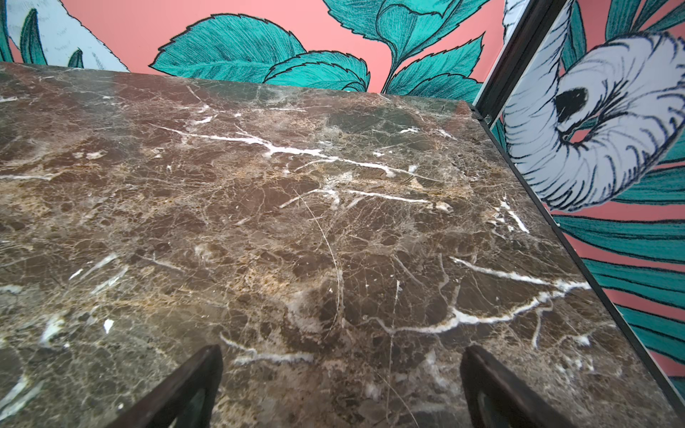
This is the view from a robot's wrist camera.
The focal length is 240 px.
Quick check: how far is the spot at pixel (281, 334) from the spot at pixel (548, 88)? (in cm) 43.6 cm.
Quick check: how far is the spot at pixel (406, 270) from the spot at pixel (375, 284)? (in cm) 3.0 cm.
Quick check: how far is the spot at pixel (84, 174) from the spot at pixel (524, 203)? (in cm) 43.6 cm.
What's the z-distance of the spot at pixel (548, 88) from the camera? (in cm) 32.7 cm.
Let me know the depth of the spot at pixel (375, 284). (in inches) 7.3 in.
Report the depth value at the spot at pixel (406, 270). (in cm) 19.5 cm.
